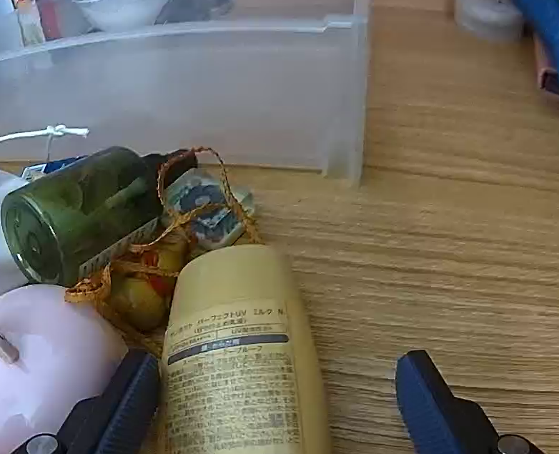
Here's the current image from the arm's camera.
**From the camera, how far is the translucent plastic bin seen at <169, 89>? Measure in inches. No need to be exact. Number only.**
7

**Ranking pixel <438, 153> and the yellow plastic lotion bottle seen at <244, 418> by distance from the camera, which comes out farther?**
pixel <438, 153>

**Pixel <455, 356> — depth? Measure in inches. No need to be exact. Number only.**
5

